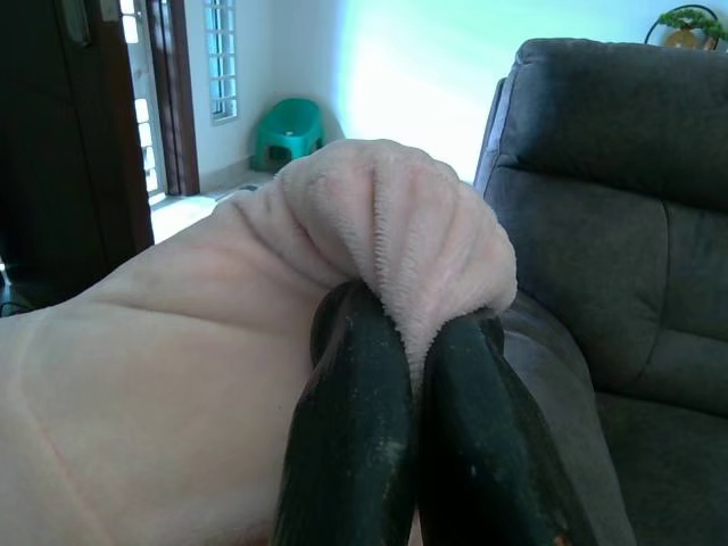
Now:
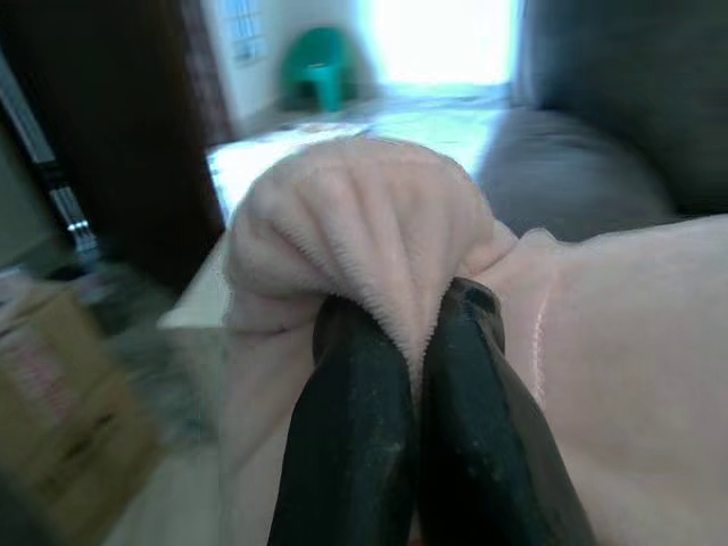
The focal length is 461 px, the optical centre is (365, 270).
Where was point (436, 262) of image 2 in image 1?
moved
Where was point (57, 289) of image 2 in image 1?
out of view
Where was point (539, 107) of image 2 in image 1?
hidden
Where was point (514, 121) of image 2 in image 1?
hidden
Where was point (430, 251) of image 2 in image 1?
moved
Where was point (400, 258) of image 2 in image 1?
moved
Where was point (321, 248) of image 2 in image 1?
moved
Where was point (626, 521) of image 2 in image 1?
out of view
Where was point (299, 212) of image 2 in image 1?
moved
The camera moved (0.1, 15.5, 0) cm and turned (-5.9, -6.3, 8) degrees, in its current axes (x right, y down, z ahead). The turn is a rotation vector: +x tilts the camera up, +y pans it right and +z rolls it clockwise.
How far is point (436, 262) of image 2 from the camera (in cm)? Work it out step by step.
Same point in image 1: it moved, so can't triangulate
Depth by eye ≈ 7.5 cm
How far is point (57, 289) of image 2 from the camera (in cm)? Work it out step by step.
Same point in image 1: out of view, so can't triangulate
Depth by eye ≈ 74.3 cm
